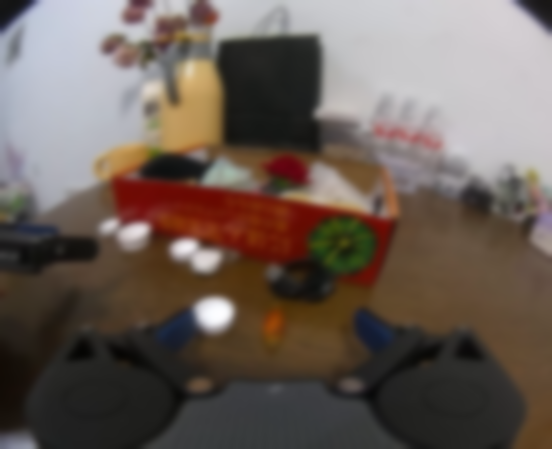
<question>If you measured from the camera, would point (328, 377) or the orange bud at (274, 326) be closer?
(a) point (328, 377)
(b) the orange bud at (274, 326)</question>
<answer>a</answer>
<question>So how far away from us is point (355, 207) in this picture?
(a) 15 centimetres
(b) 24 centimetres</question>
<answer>b</answer>
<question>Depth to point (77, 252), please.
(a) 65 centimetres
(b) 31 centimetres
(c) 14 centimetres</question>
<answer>c</answer>
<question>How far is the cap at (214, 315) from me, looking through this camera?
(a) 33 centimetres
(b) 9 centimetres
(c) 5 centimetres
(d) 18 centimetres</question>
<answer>d</answer>
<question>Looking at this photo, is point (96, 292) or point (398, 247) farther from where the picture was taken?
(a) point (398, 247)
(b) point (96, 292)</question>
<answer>a</answer>
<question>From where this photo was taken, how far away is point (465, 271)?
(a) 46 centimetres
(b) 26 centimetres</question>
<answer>b</answer>
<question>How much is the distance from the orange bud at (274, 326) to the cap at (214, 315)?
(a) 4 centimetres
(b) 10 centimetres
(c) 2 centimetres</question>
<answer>a</answer>
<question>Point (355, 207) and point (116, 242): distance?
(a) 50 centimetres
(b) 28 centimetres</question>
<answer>b</answer>
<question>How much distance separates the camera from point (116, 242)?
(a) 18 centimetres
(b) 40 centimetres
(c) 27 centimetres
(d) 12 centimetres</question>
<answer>c</answer>
